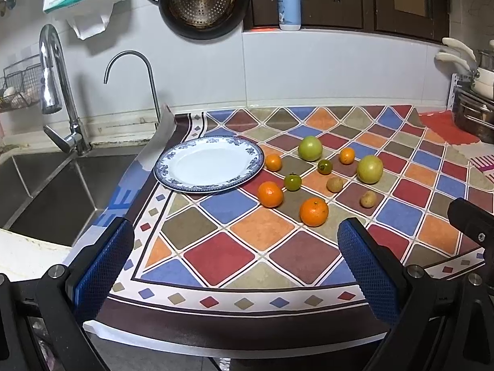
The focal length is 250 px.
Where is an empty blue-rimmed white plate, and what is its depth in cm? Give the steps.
Position in the image: (209, 164)
Edges: (155, 167), (263, 163)
Span in the image = √((263 - 155)² + (167 - 163)²) = 108 px
Physical span ≈ 21.7 cm
Distance = focal length · physical span / span in the image = 250 · 21.7 / 108 = 50.2 cm
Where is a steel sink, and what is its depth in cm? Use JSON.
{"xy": [29, 197], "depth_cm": 44.8}
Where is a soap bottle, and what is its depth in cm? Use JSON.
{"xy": [289, 0], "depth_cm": 54.9}
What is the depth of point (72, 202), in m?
0.441
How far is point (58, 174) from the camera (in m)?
0.549
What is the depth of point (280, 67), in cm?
63.1
